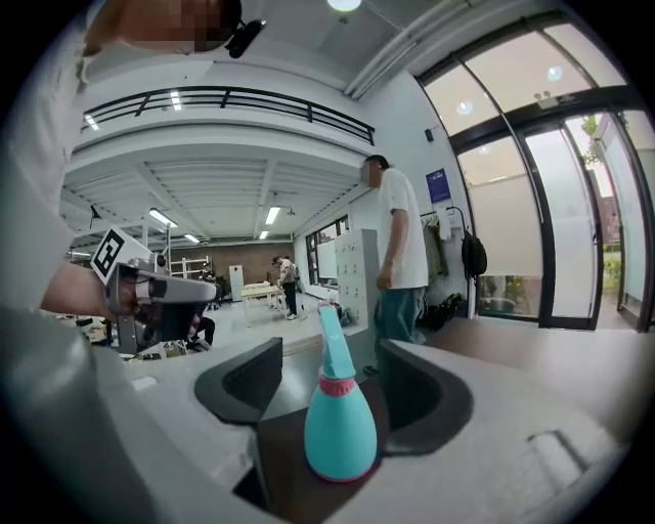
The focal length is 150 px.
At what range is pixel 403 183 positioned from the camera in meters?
0.770

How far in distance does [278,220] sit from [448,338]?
196.68 inches

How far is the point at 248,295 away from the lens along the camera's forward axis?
3.295 m

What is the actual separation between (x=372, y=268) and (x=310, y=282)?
3.528 metres

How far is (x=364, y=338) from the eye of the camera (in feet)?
6.198

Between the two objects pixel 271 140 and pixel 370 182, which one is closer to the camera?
pixel 370 182

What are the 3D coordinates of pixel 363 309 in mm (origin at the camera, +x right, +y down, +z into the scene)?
(616, 812, 2685)

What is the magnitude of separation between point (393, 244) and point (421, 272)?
0.819 feet

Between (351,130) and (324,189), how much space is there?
1270mm

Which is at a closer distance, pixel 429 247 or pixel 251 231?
pixel 429 247

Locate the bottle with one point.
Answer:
[338, 431]

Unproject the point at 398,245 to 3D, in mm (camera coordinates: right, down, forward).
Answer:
(347, -97, 738)

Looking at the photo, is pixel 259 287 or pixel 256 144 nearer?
pixel 256 144

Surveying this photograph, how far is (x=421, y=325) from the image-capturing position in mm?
1852

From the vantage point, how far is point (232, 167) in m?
1.865

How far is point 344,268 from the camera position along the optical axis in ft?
10.061

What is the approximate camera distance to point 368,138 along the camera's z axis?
2.390 metres

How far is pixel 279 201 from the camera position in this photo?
3.332 metres
